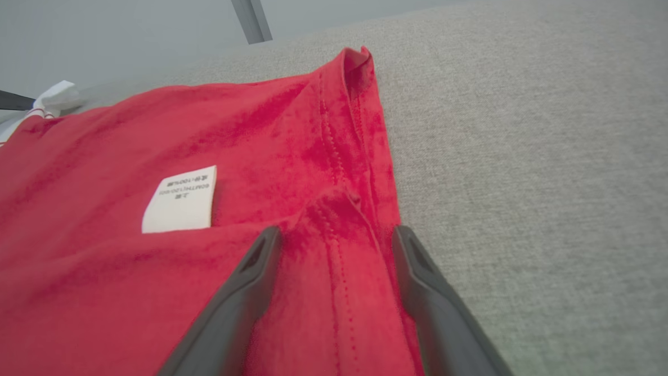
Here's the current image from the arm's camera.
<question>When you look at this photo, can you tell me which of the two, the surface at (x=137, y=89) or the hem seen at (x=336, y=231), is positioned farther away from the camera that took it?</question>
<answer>surface at (x=137, y=89)</answer>
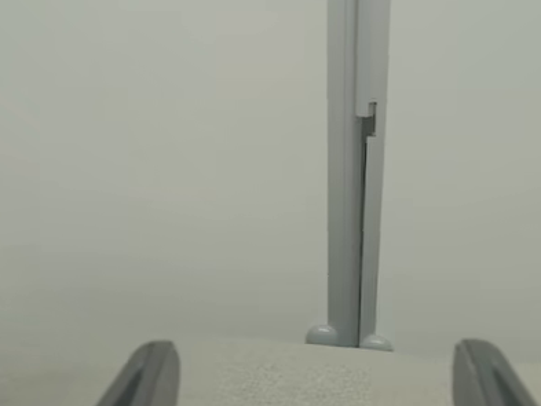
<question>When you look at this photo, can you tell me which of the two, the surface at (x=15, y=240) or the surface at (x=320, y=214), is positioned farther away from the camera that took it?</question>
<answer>surface at (x=15, y=240)</answer>
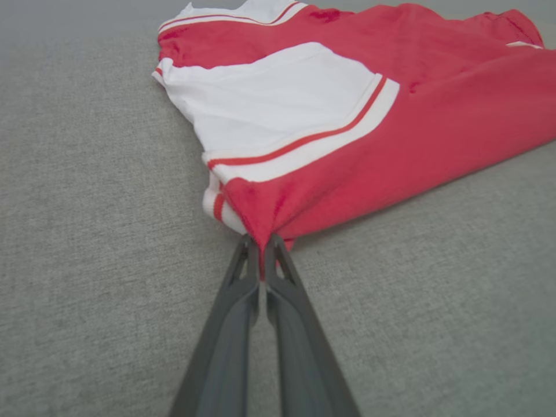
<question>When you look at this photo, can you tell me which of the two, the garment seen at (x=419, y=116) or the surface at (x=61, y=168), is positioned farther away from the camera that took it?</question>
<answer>garment seen at (x=419, y=116)</answer>
